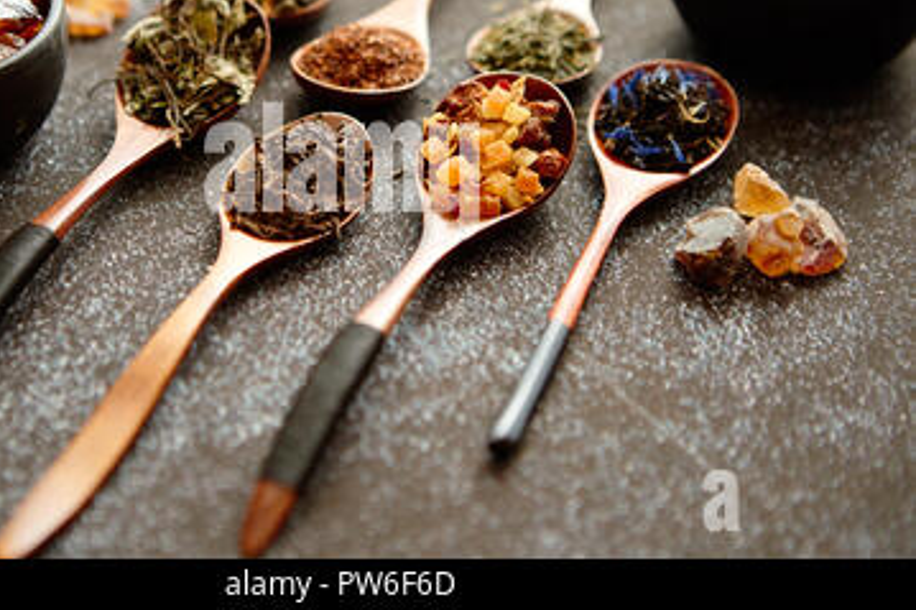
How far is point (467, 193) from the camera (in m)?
0.387
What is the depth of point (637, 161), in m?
0.431
